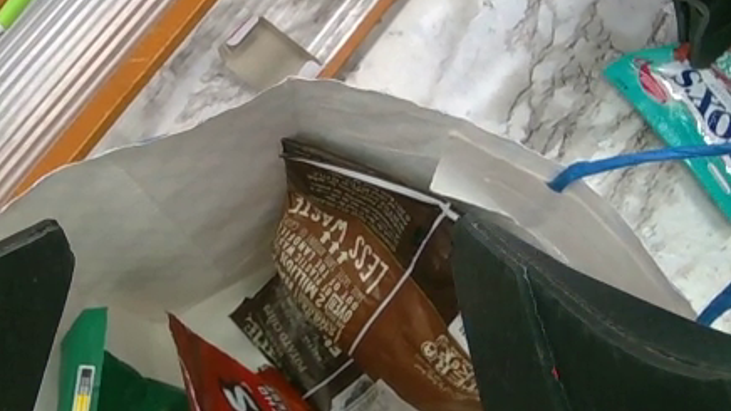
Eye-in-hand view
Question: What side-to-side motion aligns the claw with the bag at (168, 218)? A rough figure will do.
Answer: It comes to 5 centimetres to the left.

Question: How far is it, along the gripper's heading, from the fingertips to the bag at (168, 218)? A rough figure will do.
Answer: That'd be 10 centimetres.

